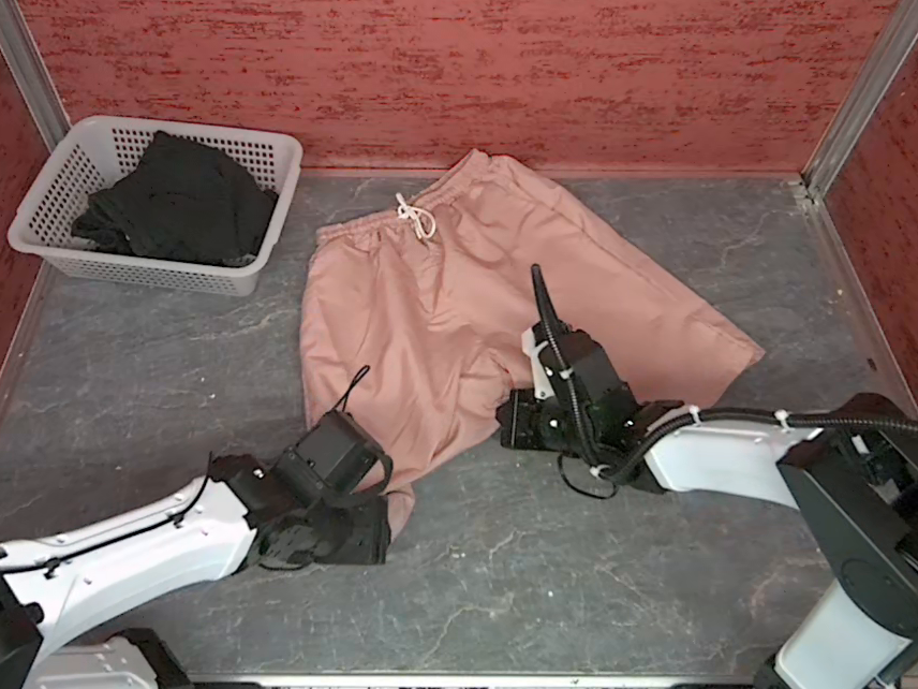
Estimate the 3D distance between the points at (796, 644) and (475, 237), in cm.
62.2
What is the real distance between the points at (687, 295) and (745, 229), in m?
0.181
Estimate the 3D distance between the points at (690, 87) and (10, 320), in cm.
103.5
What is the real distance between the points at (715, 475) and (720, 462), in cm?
2.0
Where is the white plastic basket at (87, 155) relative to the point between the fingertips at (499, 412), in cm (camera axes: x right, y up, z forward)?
-59.3, 34.1, 20.6
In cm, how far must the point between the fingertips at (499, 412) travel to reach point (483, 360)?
7.0
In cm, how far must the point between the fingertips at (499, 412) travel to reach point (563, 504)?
12.9
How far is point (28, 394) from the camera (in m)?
1.000
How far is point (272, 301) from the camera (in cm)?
108.0
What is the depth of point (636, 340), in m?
1.027
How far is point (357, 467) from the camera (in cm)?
69.2
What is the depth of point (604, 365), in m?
0.753
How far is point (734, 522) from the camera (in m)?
0.892
